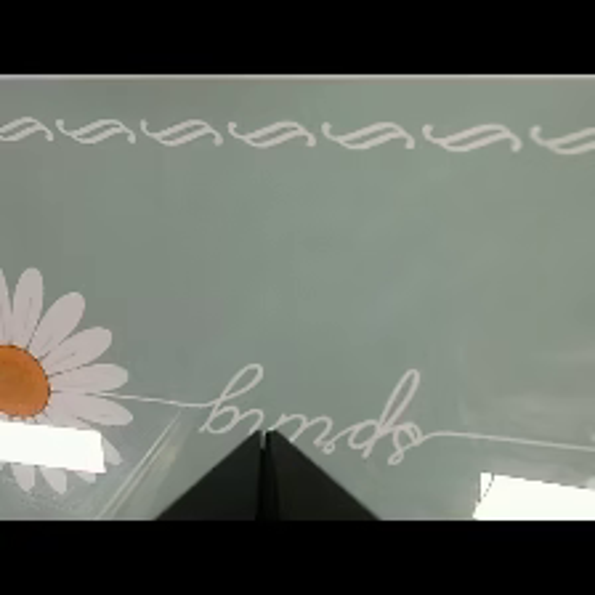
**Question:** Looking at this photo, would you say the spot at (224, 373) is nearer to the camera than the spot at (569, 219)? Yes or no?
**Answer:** no

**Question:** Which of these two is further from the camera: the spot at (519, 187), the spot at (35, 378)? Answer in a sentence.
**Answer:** Of the spot at (519, 187) and the spot at (35, 378), the one farther from the camera is the spot at (35, 378).

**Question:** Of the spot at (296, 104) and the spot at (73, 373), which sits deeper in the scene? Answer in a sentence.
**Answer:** When the spot at (296, 104) and the spot at (73, 373) are compared by camera distance, the farther is the spot at (73, 373).

